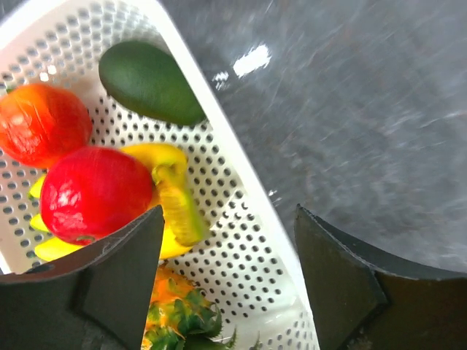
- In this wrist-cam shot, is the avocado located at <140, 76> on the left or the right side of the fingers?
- Left
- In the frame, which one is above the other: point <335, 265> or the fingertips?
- The fingertips
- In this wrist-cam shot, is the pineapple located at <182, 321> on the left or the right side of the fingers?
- Left
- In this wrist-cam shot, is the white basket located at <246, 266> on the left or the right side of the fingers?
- Right
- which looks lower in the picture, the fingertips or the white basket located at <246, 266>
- The white basket located at <246, 266>
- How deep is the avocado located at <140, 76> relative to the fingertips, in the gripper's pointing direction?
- 0.120 meters
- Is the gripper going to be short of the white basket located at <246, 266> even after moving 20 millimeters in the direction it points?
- Yes
